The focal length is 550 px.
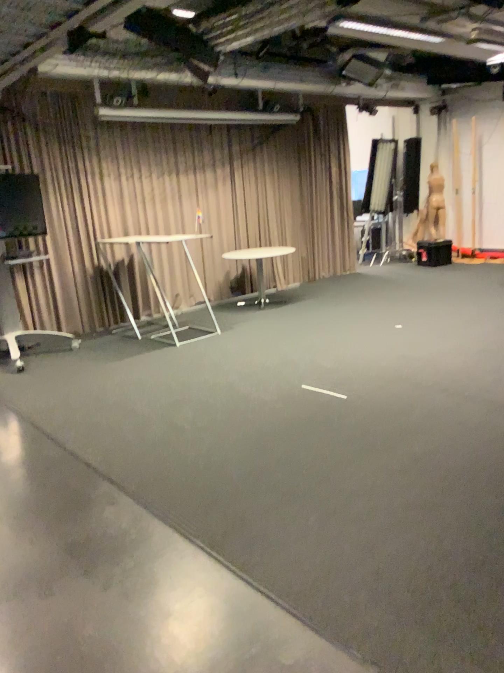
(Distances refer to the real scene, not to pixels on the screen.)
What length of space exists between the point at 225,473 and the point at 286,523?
59 centimetres

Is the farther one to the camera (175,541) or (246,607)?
(175,541)

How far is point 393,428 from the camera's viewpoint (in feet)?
11.4

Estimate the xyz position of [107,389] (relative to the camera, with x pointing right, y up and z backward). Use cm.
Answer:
(-118, -49, -457)

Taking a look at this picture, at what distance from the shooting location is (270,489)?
2861mm

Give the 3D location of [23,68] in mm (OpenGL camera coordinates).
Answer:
(-1034, 1184, -2523)

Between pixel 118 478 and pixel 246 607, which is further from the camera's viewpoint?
pixel 118 478

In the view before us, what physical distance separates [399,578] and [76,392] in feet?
10.3

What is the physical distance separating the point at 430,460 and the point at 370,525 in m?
0.72

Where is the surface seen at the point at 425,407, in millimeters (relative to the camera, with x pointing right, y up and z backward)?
(1177, -528, -3742)

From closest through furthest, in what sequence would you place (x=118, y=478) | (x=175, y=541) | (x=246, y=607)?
1. (x=246, y=607)
2. (x=175, y=541)
3. (x=118, y=478)

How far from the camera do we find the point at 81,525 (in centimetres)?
268

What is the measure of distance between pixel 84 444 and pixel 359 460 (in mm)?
1752

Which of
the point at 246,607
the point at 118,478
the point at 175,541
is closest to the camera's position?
the point at 246,607

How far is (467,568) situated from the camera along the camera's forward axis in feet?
7.17

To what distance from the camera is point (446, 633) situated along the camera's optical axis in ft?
6.14

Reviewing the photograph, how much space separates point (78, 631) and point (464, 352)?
12.2ft

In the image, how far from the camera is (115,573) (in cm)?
231

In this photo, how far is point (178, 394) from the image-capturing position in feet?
14.4

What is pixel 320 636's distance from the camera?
1.90 meters

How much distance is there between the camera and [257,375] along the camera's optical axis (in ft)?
15.4

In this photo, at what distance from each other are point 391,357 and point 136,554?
10.1 feet
